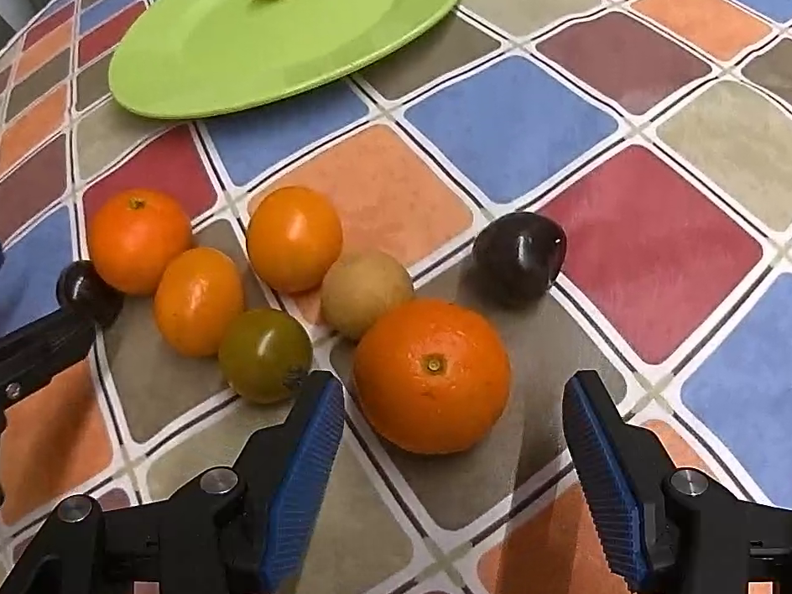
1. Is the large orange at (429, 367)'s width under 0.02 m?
no
